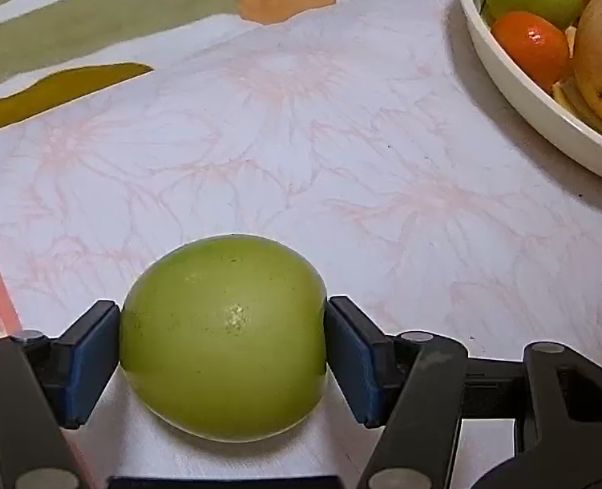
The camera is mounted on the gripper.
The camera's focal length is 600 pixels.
From the lens, the green apple at (224, 336) is about 131 millimetres away.
The estimated depth of point (422, 213) from the camera is 231 millimetres.
The z-distance from the camera to the bowl at (539, 110) is 234 millimetres.
The green apple at (224, 336) and point (111, 309) are 30 millimetres apart.
Relative to the camera, point (488, 215) sits at a depth of 235 millimetres.
When point (228, 465) and point (390, 478) are compared by distance to the camera, the closer is point (390, 478).
The 3D distance between the bowl at (539, 110) and point (391, 257) comes to 91 millimetres.
Relative to the camera, point (111, 309) sits at a depth of 138 millimetres.
